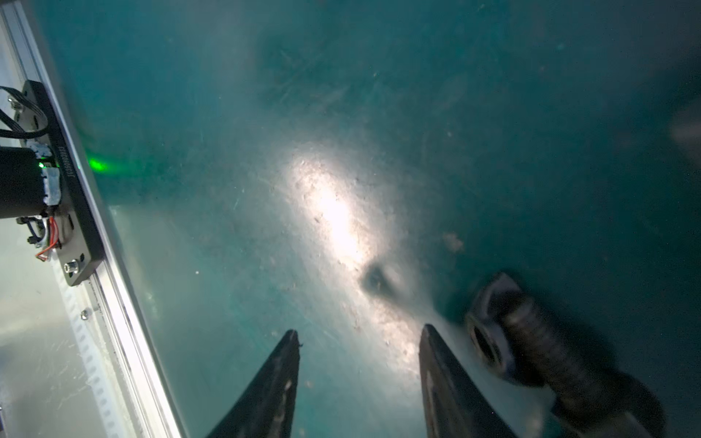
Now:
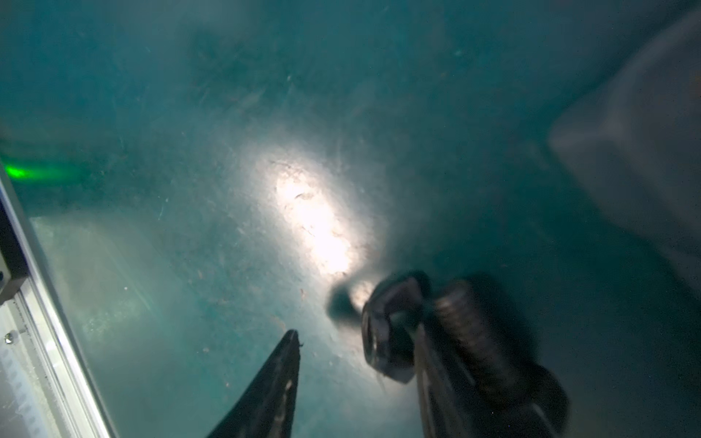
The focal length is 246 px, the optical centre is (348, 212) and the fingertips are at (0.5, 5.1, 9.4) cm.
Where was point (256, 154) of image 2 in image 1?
[337, 147]
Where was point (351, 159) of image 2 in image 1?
[437, 152]
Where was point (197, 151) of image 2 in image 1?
[276, 144]
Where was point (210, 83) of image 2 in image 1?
[293, 81]
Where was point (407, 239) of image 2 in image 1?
[495, 230]
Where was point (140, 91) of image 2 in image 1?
[222, 90]
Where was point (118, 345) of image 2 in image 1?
[186, 325]
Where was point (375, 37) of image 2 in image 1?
[469, 33]
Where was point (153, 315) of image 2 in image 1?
[222, 299]
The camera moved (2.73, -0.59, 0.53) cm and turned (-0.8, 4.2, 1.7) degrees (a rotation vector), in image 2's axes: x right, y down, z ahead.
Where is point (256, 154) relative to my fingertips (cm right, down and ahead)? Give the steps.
Same point in image 1: (337, 147)
Lens distortion: small
Corrected for the turn = (337, 147) rotated by (0.8, -4.2, -1.7) degrees = (317, 144)
Shift in x = 317 − 256 = 61 px
Pixels from centre = 317 − 348 = -31 px
Depth = (focal length × move right − pixels from centre × move ahead) / shift = (246 × 2.73 − (-31) × 0.53) / 61 = (671.58 − (-16.43)) / 61 = 688.01 / 61 = 11.3 cm
Right of the camera ≈ -4.2 cm
Down from the camera ≈ -2.5 cm
From the fingertips = (right, down, depth) − fingertips = (-4.2, -2.5, 11.3) − (0.5, 5.1, 9.4) = (-4.7, -7.6, 1.9) cm
Would closing now pinch that exact spot? no
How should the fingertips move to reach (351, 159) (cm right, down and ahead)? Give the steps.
Same point in image 1: (437, 152)
Lens distortion: small
Corrected for the turn = (437, 152) rotated by (0.8, -4.2, -1.7) degrees = (416, 147)
Shift in x = 416 − 351 = 65 px
Pixels from centre = 416 − 348 = 68 px
Depth = (focal length × move right − pixels from centre × move ahead) / shift = (246 × 2.73 − 68 × 0.53) / 65 = (671.58 − 36.04) / 65 = 635.54 / 65 = 9.8 cm
Right of the camera = (x − centre x) × depth / focal length = (351 − 348) × 9.8 / 246 = 0.1 cm
Down from the camera = (y − centre y) × depth / focal length = (159 − 212) × 9.8 / 246 = -2.1 cm
From the fingertips = (right, down, depth) − fingertips = (0.1, -2.1, 9.8) − (0.5, 5.1, 9.4) = (-0.4, -7.2, 0.4) cm
Would closing now pinch that exact spot? no
